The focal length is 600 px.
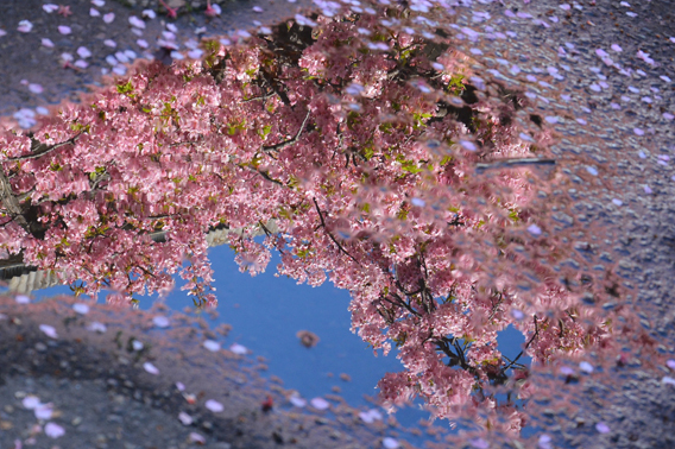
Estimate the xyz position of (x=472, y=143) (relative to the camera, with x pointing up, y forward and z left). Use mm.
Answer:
(622, 4574, -1033)

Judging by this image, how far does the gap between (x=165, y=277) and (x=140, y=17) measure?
203 cm

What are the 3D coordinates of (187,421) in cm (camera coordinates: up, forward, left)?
(-91, 277, 69)

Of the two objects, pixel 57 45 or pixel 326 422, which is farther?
pixel 57 45

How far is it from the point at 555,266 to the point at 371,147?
1.76 m

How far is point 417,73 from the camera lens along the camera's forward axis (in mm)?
5009

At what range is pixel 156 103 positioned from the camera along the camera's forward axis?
4.57 meters

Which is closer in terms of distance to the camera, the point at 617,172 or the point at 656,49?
the point at 617,172

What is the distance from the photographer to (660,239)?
13.0ft

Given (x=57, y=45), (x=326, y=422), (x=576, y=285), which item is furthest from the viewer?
(x=57, y=45)

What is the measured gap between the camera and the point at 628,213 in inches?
161

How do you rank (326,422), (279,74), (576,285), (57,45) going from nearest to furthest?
1. (326,422)
2. (576,285)
3. (57,45)
4. (279,74)

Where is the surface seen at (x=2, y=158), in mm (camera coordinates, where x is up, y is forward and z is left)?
(456, 4232, 2318)

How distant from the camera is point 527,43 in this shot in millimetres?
5348

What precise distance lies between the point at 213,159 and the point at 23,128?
1.39 metres

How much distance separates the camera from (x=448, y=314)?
4306 millimetres

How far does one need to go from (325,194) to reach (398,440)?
2281mm

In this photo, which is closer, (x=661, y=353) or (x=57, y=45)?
(x=661, y=353)

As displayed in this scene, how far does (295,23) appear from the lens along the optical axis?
503cm

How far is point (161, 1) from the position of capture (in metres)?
4.81

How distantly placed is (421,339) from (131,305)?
6.79 feet

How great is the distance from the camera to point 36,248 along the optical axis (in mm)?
4441

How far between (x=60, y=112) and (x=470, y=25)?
11.4 ft
